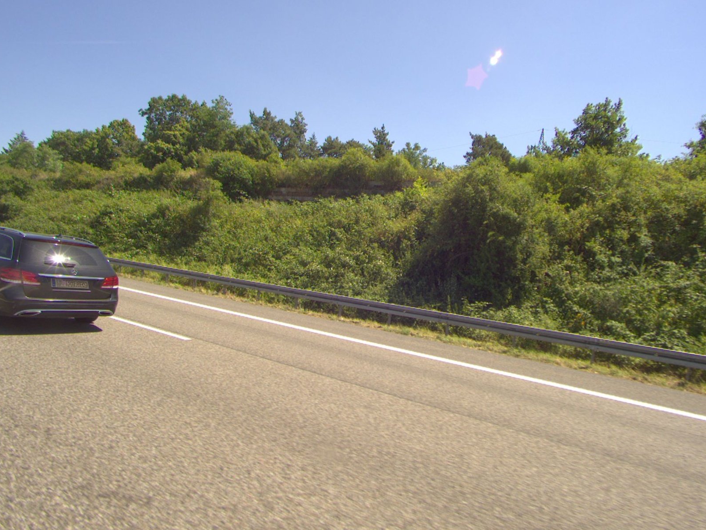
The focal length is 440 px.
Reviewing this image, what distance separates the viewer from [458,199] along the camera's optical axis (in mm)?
17627

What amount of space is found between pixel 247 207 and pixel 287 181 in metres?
3.92

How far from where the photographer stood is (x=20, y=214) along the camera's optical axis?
39917 millimetres

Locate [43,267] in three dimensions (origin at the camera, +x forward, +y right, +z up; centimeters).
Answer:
(594, -413, -3)

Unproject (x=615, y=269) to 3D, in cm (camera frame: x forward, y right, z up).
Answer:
(1557, 953, -15)

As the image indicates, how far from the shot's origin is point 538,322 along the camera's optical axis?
14045 mm

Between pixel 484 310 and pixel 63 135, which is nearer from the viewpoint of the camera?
pixel 484 310

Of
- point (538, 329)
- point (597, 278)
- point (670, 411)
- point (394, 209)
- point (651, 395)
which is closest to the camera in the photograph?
point (670, 411)

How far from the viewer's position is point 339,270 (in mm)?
18899

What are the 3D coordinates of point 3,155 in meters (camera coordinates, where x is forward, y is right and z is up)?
(72.28, -56.37, 16.97)

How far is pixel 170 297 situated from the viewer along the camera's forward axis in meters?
14.5

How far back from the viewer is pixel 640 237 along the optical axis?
53.0ft

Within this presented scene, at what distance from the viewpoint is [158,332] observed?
26.6ft

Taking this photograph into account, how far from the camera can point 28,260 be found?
20.5ft

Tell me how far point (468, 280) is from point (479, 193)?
322 centimetres

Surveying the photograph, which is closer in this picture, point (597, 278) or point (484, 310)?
point (597, 278)

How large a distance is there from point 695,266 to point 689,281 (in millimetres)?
775

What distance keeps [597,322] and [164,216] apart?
26239 millimetres

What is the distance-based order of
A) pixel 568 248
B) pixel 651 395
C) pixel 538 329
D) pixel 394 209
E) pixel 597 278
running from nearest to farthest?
pixel 651 395
pixel 538 329
pixel 597 278
pixel 568 248
pixel 394 209

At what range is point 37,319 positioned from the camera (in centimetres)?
576

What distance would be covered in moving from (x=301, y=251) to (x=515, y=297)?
11.2 metres

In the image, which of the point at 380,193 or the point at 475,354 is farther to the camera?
the point at 380,193

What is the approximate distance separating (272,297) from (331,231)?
6019mm
